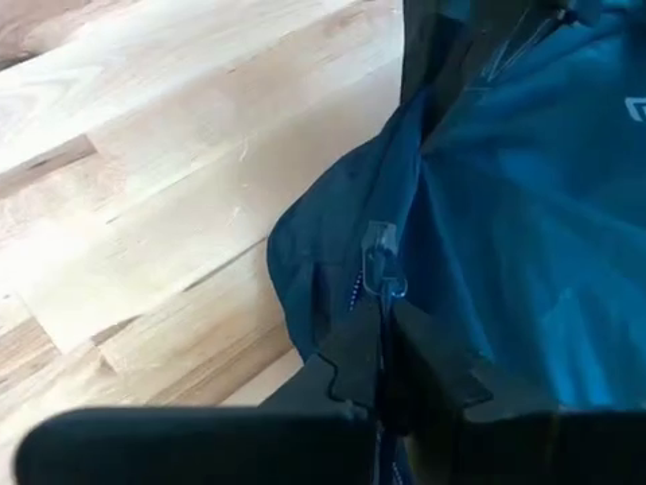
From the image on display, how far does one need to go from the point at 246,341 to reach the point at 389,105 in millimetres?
167

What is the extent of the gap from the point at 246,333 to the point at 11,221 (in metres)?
0.12

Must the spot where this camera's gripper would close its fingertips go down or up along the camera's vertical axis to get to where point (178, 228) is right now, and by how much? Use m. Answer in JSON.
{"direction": "up", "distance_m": 0.027}

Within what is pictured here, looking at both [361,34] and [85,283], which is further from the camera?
[361,34]

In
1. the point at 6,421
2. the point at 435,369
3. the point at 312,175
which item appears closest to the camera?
the point at 435,369

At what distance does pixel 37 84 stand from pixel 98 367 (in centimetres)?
14.3

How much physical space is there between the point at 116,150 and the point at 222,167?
0.05 meters

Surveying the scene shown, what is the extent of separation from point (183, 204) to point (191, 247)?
2.3 cm

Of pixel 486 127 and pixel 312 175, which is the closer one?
pixel 486 127

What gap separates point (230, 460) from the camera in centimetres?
3.5

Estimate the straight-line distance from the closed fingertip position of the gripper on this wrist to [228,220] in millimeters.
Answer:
150

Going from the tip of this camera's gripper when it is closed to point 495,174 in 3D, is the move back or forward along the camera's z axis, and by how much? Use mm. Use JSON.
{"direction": "forward", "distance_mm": 105}

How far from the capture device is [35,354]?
20.7cm

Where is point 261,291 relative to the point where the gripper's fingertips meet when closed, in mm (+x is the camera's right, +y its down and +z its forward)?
(-49, 7, 129)

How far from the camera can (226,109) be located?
247 mm

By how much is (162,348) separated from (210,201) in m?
0.08

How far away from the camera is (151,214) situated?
0.751 ft

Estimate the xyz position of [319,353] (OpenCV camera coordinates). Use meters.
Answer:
(0.000, 0.019, 0.074)

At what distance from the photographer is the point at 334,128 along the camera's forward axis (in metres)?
0.26

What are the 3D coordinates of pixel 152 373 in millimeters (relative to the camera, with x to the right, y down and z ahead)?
(-84, 65, 218)

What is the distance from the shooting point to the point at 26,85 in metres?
0.22

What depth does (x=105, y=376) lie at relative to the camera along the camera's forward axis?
213mm

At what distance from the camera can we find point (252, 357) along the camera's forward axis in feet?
0.76

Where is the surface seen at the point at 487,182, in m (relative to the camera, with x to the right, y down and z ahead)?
(0.082, -0.030, 0.212)

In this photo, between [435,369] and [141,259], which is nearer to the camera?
[435,369]

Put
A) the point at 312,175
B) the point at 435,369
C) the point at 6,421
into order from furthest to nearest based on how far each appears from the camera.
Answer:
the point at 312,175, the point at 6,421, the point at 435,369

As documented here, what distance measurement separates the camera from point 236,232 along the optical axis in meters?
0.24
